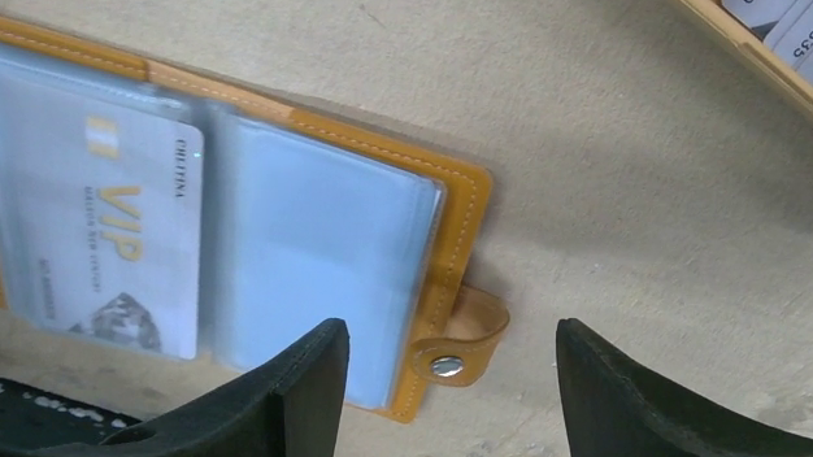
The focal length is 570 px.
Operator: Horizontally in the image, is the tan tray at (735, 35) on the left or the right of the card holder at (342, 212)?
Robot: right
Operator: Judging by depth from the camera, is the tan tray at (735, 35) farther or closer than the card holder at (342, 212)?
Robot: closer
